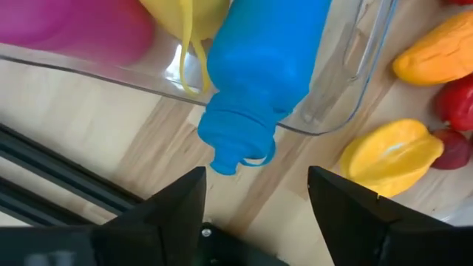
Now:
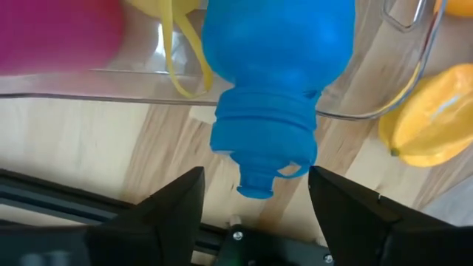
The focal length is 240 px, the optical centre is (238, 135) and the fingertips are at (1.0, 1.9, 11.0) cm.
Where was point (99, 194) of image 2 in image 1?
[94, 173]
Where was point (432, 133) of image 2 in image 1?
[380, 168]
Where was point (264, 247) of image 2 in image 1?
[228, 249]
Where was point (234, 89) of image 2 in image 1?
[224, 94]
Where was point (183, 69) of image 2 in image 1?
[190, 79]
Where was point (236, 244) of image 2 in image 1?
[203, 240]
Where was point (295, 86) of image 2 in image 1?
[265, 101]
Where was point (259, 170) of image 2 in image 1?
[230, 152]
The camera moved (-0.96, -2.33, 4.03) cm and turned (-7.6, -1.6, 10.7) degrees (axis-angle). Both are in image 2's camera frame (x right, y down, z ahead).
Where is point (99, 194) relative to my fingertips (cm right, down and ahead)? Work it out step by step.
Same point in image 1: (94, 173)
Lens distortion: small
Corrected for the turn = (94, 173) rotated by (7.6, 1.6, -10.7) degrees = (112, 165)
Shift in y = 165 - 194 = -29 px
Pixels from centre = 165 - 135 = 30 px
Depth = (focal length * move down - pixels from centre * move ahead) / shift = (240 * (-2.33) - 30 * 4.03) / (-29) = (-559.2 - 120.9) / (-29) = -680.1 / (-29) = 23.5 cm
Right of the camera = (x - centre x) * depth / focal length = (99 - 238) * 23.5 / 240 = -13.6 cm
Down from the camera = (y - centre y) * depth / focal length = (194 - 135) * 23.5 / 240 = 5.8 cm
From the fingertips = (right, down, depth) - fingertips = (-13.6, 5.8, 23.5) - (1.0, 1.9, 11.0) = (-14.6, 3.9, 12.5) cm
If I closed now, would that point be between the fingertips? no
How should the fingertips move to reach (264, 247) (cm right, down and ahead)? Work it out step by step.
Same point in image 1: (228, 249)
Lens distortion: small
Corrected for the turn = (228, 249) rotated by (7.6, 1.6, -10.7) degrees = (252, 212)
Shift in y = 212 - 247 = -35 px
Pixels from centre = 212 - 135 = 77 px
Depth = (focal length * move down - pixels from centre * move ahead) / shift = (240 * (-2.33) - 77 * 4.03) / (-35) = (-559.2 - 310.31) / (-35) = -869.51 / (-35) = 24.8 cm
Right of the camera = (x - centre x) * depth / focal length = (264 - 238) * 24.8 / 240 = 2.7 cm
Down from the camera = (y - centre y) * depth / focal length = (247 - 135) * 24.8 / 240 = 11.6 cm
From the fingertips = (right, down, depth) - fingertips = (2.7, 11.6, 24.8) - (1.0, 1.9, 11.0) = (1.7, 9.7, 13.8) cm
If I closed now, would that point be between the fingertips? no
